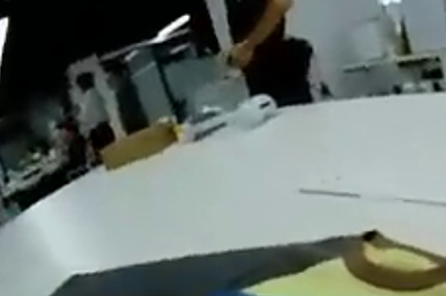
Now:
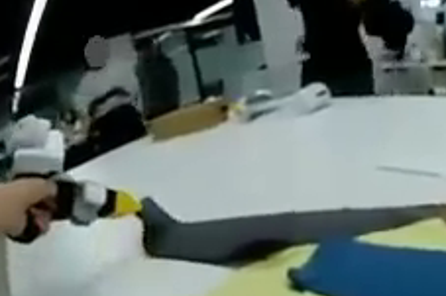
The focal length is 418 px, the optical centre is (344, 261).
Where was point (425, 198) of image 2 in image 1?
[337, 228]
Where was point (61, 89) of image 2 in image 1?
[35, 117]
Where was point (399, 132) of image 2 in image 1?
[334, 143]
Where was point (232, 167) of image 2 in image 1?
[161, 200]
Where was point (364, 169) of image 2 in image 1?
[282, 195]
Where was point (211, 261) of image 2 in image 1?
out of view
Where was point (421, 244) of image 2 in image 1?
out of view
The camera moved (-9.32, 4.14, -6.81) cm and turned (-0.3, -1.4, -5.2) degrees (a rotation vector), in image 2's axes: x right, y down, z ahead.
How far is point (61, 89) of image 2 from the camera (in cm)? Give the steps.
Same point in image 1: (35, 117)
Lens distortion: too large to triangulate
Depth by eye ≈ 348.2 cm
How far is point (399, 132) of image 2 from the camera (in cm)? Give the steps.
Same point in image 1: (334, 143)
Lens distortion: too large to triangulate
Depth by eye ≈ 81.1 cm
